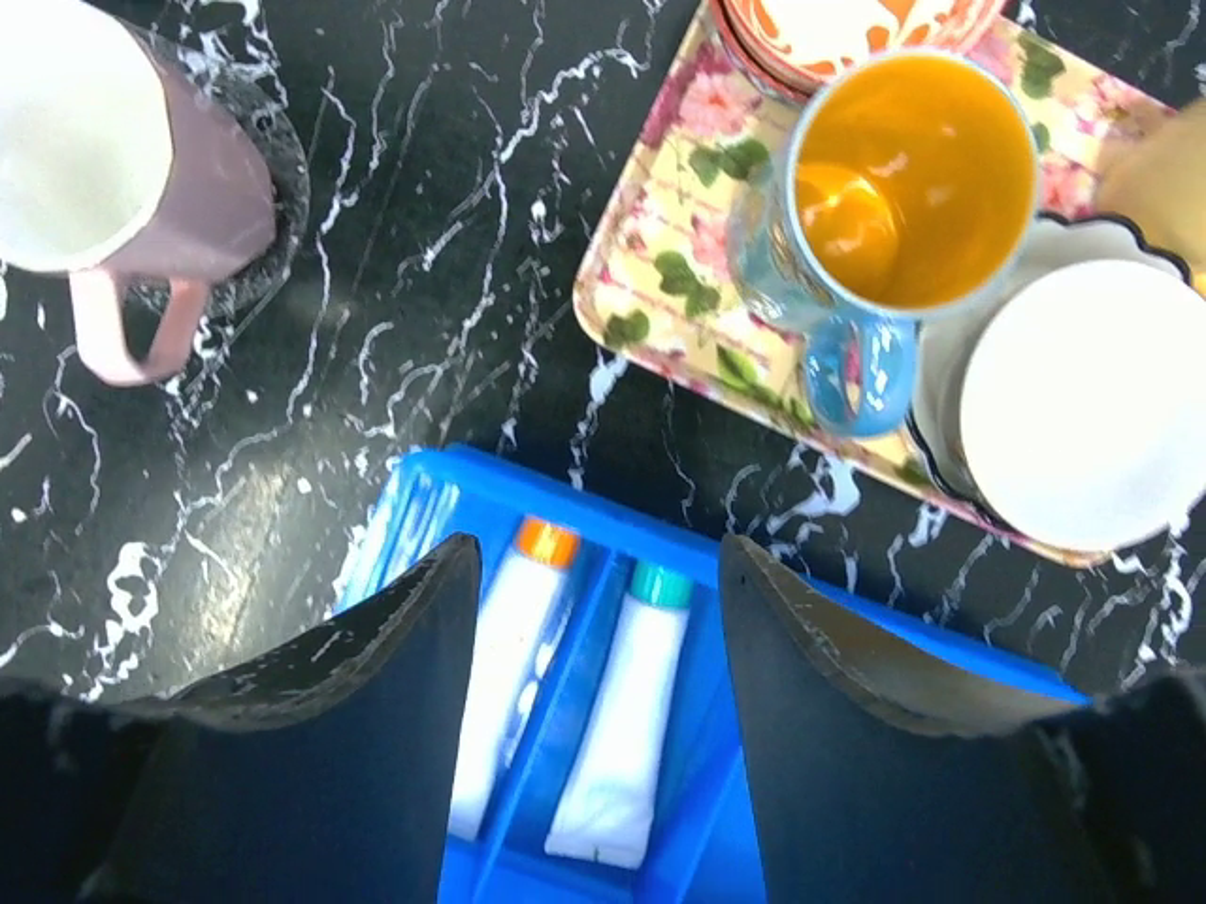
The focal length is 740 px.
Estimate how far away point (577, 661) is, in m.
0.362
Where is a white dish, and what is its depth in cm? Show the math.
Pixel: (1082, 405)
Edge pixels: (1082, 264), (1082, 548)
Span in the image = 548 - 264 = 284 px
Physical span ≈ 11.3 cm
Distance from the camera = focal length × physical span / span in the image = 740 × 11.3 / 284 = 29.4 cm
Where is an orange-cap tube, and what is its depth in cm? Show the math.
Pixel: (541, 541)
Edge pixels: (519, 533), (573, 554)
Span in the image = √((573 - 519)² + (554 - 533)²) = 58 px
Physical span ≈ 2.6 cm
Distance from the camera = focal length × physical span / span in the image = 740 × 2.6 / 58 = 33.2 cm
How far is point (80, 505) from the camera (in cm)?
35.1
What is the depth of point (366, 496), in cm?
35.8
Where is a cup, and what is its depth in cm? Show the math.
Pixel: (132, 179)
Edge pixels: (22, 267), (185, 80)
Span in the image = √((185 - 22)² + (267 - 80)²) = 248 px
Physical span ≈ 8.0 cm
Distance from the camera = focal length × physical span / span in the image = 740 × 8.0 / 248 = 23.9 cm
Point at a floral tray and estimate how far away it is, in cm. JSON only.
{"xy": [654, 296], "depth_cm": 35.2}
